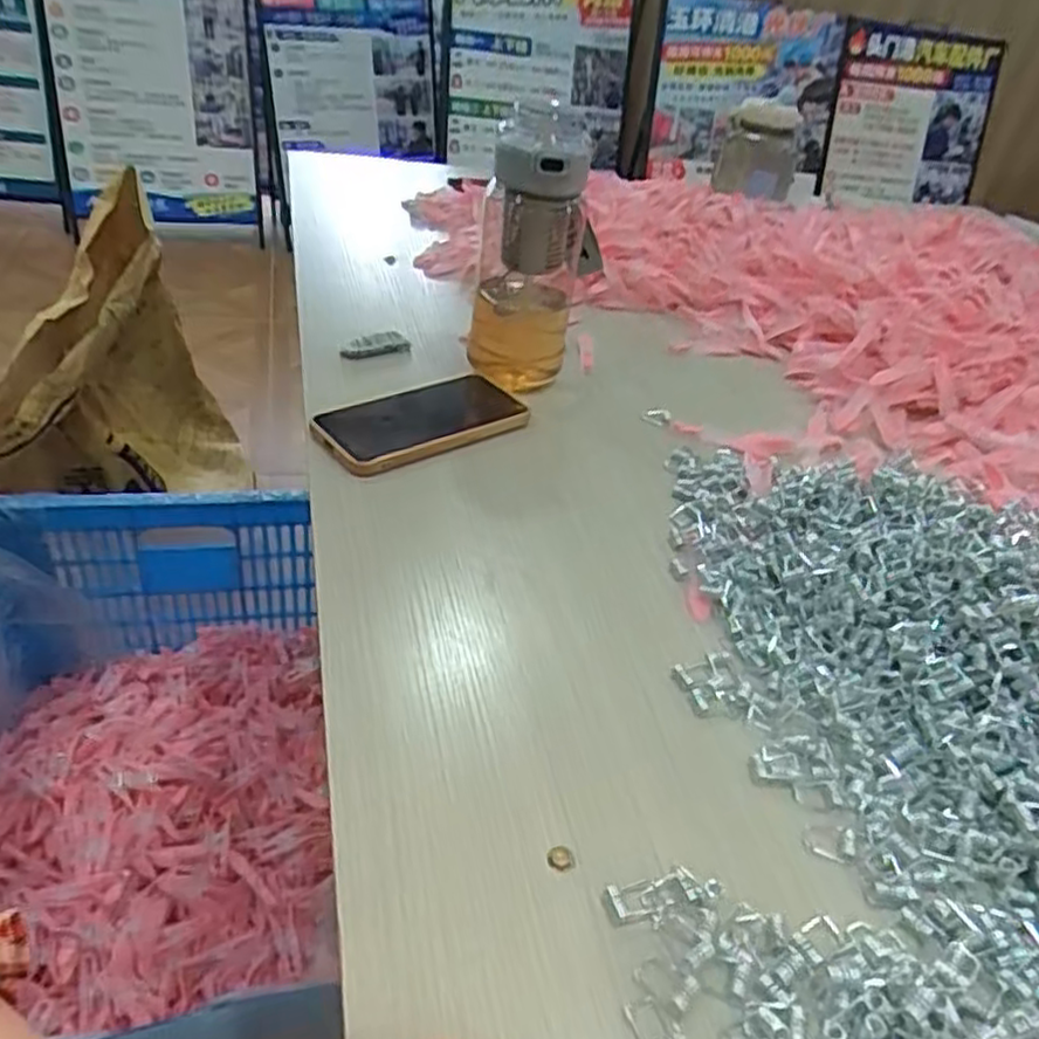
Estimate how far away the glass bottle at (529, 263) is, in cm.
63.5
